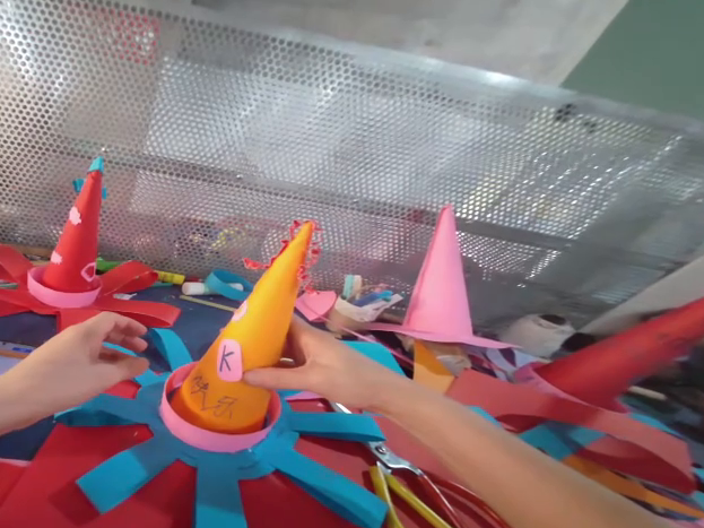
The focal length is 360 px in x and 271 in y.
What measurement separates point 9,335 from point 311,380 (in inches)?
13.25

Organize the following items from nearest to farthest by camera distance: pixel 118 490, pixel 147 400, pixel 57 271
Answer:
pixel 118 490 → pixel 147 400 → pixel 57 271

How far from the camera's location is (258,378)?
0.888 feet

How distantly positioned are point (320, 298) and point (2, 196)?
1.451 m

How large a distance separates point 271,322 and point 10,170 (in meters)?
1.547

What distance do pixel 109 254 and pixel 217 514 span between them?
53.7 centimetres

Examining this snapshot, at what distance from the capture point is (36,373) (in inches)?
5.70

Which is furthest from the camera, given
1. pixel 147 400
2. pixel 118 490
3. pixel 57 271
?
pixel 57 271

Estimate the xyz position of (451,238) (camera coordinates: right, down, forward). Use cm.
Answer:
(13.5, -4.8, 68.3)

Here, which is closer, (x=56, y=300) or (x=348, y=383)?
(x=348, y=383)

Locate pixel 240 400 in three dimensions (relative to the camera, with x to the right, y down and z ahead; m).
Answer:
(-0.082, 0.152, 0.288)

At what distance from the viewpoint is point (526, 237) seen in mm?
837

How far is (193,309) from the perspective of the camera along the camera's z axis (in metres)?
0.510

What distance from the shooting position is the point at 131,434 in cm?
24.5

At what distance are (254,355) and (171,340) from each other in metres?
0.174

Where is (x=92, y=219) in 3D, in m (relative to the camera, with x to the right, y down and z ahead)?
(-0.275, -0.076, 0.342)

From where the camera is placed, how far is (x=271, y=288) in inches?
10.66

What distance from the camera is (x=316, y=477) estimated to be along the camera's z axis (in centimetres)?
30.0

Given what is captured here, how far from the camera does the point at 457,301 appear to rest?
26.51 inches

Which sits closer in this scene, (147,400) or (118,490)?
(118,490)

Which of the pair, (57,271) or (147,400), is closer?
(147,400)

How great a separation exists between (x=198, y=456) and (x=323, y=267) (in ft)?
1.773

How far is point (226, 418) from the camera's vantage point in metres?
0.282
